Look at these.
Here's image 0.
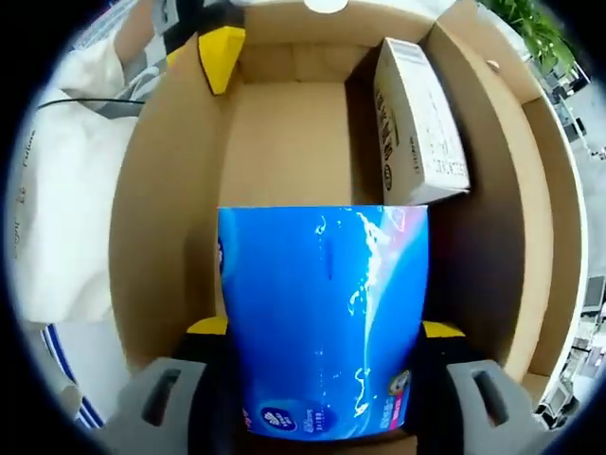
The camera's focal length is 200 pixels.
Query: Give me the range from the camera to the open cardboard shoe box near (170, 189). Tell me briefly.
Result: Depth: 3.1in.
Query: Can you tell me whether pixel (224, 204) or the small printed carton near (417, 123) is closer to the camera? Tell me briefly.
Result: Pretty sure it's the small printed carton near (417, 123).
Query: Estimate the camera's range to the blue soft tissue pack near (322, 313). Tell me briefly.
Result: It's roughly 2.6in from the lens.
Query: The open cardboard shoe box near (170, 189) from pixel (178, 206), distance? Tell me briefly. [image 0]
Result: Just about 0.4in.
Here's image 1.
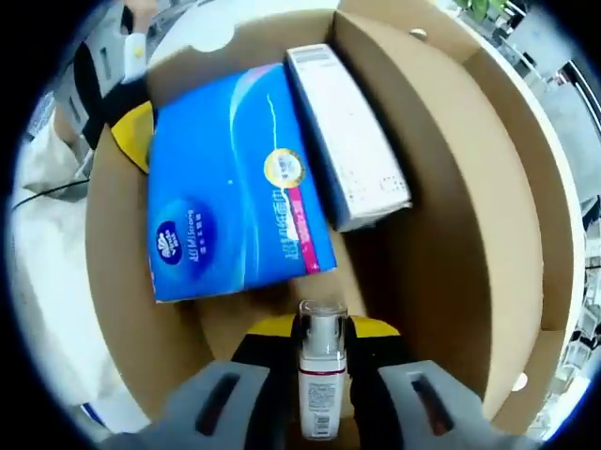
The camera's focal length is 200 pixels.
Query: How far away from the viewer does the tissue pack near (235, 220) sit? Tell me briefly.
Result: It's about 2.9in away.
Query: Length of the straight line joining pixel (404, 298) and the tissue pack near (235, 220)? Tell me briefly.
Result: 4.2in or so.
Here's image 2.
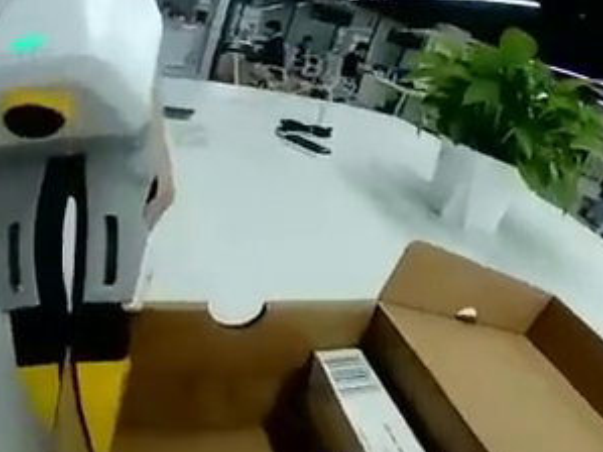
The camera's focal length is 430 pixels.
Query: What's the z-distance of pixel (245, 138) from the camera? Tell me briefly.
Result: I'd estimate 33.6in.
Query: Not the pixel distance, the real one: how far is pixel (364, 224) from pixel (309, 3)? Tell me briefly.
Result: About 226.2in, straight-line.
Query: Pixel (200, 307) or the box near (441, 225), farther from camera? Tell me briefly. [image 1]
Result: Probably pixel (200, 307).
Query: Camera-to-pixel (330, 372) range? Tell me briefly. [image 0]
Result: The camera is 2.4in from pixel (330, 372).
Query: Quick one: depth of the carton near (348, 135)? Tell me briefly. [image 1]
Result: Roughly 3.0in from the viewpoint.
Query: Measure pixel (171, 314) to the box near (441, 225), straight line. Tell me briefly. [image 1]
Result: Around 6.0in.
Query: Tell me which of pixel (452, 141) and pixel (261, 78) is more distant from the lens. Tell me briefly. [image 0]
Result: Pixel (261, 78) is the more distant one.
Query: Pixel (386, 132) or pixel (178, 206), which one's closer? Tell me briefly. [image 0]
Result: I'd say pixel (178, 206).
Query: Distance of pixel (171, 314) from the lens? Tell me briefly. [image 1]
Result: The depth is 3.6in.
